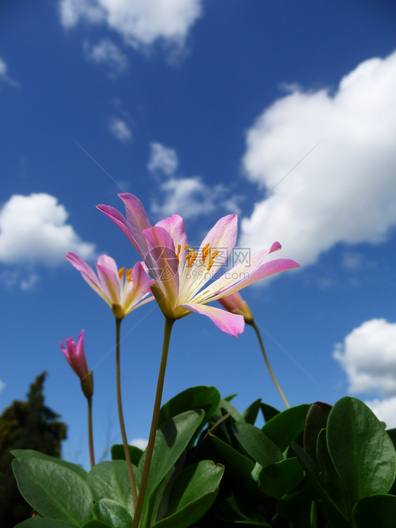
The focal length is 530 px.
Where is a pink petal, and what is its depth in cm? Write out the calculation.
Location: (259, 275)
Edge pixels: (211, 298), (294, 261)
Apparent span = √((294 - 211)² + (298 - 261)²) = 91 px
Actual span ≈ 2.1 cm
Depth = focal length · actual span / apparent span = 530 · 2.1 / 91 = 12.2 cm
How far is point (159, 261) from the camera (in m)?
0.112
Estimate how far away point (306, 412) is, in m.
0.134
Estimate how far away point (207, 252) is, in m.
0.139
